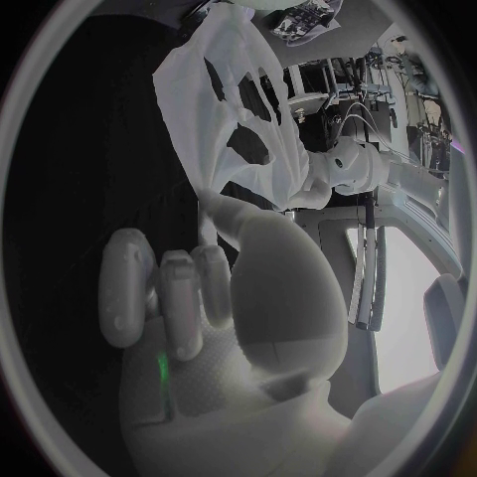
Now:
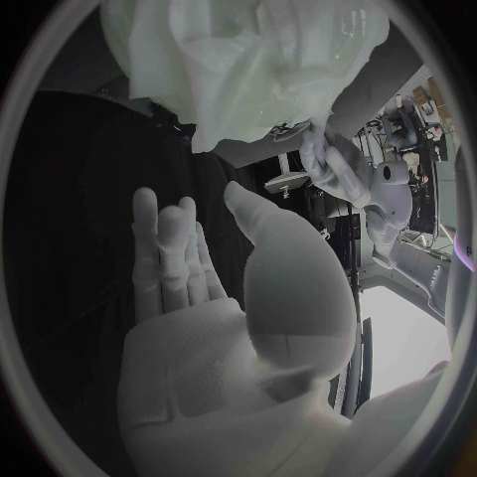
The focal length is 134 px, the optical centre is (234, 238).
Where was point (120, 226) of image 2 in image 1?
[146, 139]
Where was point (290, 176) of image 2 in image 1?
[306, 97]
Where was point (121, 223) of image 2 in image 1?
[147, 136]
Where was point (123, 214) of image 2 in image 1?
[148, 128]
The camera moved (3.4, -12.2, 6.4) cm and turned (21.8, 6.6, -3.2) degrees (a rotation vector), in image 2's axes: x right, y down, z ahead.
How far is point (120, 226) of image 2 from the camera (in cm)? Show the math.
Same point in image 1: (146, 139)
Lens distortion: too large to triangulate
Estimated depth ≈ 35.8 cm
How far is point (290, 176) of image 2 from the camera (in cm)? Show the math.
Same point in image 1: (306, 97)
Lens distortion: too large to triangulate
Estimated depth ≈ 126.2 cm
